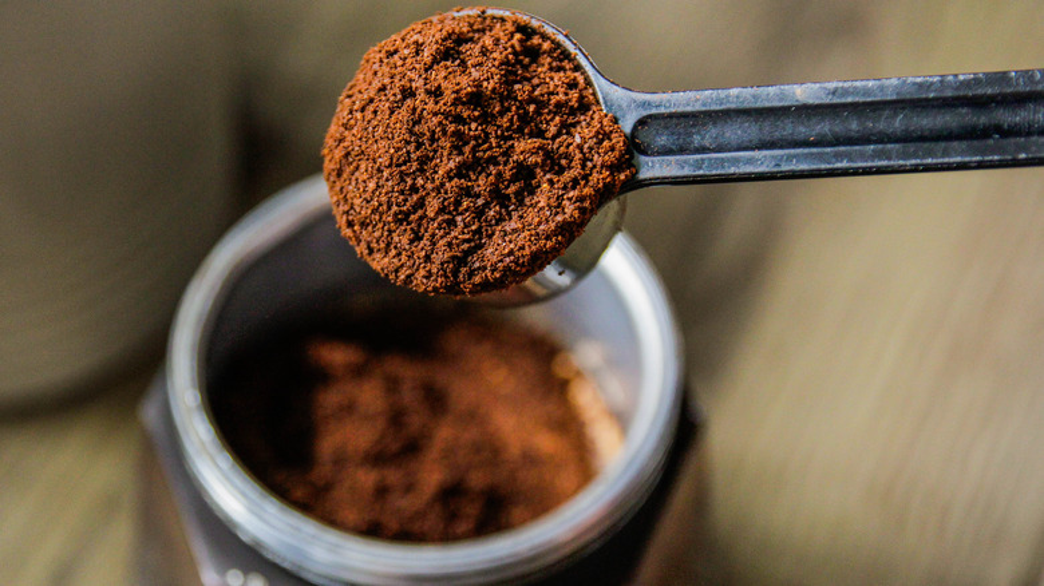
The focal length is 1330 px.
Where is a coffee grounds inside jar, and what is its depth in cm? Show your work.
Location: (415, 423)
Edge pixels: (214, 411), (616, 435)
Apparent span = √((616 − 214)² + (435 − 411)²) = 403 px
True span ≈ 5.0 cm
Distance = focal length × true span / apparent span = 1330 × 5.0 / 403 = 16.5 cm
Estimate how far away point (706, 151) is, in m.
0.126
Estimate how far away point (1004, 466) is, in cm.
18.9
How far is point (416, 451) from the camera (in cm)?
16.4
